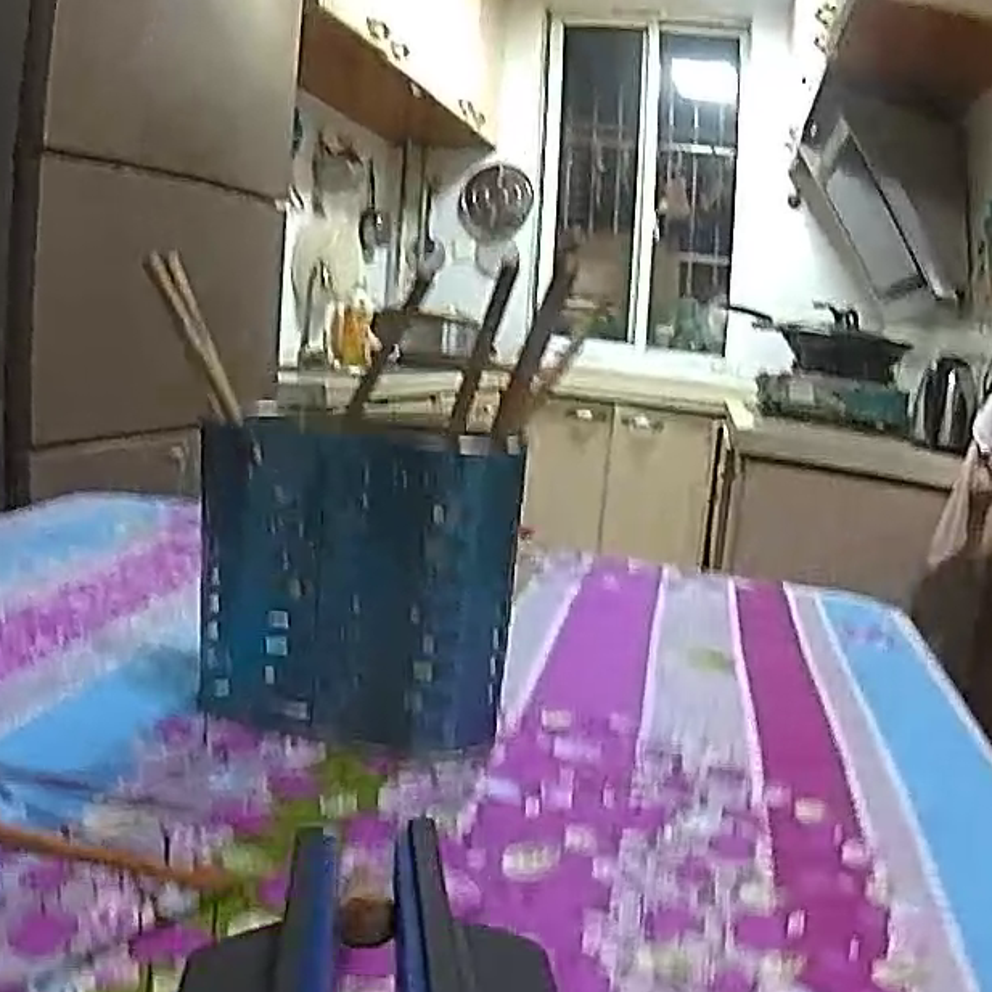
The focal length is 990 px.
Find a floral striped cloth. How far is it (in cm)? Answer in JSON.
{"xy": [767, 854], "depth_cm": 36.0}
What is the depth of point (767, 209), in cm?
321.0
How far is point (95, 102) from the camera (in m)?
1.026
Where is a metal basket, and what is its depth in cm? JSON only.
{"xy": [357, 550], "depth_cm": 40.9}
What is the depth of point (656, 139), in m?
3.345
